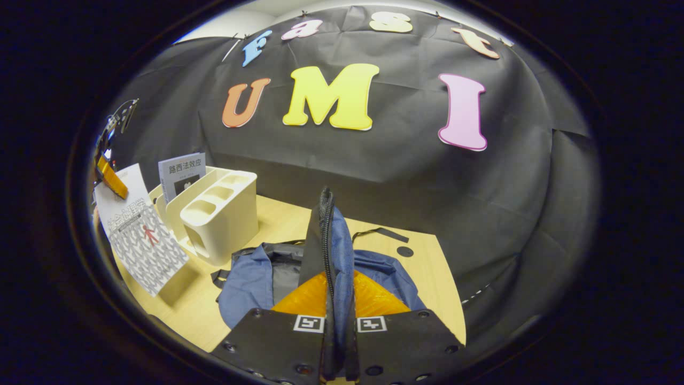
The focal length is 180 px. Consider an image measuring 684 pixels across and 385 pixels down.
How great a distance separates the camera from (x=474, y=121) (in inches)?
13.24

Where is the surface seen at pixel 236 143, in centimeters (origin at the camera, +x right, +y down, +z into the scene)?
(-51.3, -29.4, 66.4)

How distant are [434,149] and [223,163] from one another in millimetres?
957

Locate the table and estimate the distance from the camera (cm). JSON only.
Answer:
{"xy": [427, 278], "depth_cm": 36.3}

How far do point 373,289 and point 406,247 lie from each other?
45.0cm

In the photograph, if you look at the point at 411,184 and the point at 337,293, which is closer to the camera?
the point at 337,293

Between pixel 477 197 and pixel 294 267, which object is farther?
pixel 477 197

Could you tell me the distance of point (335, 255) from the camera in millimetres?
137

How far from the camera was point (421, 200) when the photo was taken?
52.3cm

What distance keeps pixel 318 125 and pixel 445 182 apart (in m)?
0.482

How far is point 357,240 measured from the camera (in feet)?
1.706

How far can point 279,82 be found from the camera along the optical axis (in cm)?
53.2

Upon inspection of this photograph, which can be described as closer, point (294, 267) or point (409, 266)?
point (294, 267)

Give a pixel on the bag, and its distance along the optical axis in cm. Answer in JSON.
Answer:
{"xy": [320, 267], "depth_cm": 13.7}

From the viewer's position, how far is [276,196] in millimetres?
692

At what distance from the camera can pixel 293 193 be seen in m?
0.661

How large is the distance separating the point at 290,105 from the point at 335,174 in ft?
1.201

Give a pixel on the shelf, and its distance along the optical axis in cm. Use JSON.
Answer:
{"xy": [219, 222], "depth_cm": 28.5}

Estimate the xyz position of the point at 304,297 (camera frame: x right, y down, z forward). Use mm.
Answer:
(-25, 75, 91)

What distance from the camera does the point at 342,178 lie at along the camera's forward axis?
57.2 cm
